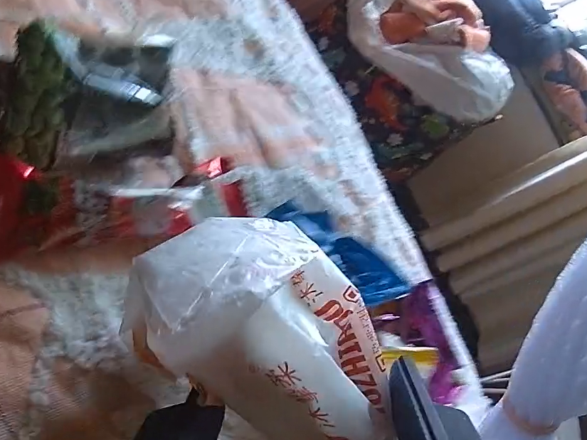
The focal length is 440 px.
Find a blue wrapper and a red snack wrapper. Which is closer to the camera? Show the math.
Blue wrapper: pixel (353, 251), depth ≈ 20.4 cm
Red snack wrapper: pixel (33, 216), depth ≈ 10.1 cm
Compare the depths: 10.1 < 20.4
Answer: red snack wrapper
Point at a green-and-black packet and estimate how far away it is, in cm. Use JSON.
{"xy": [47, 102], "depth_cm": 10.7}
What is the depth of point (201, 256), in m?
0.10
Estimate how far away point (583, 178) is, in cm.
101.9
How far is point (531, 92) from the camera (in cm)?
115.3
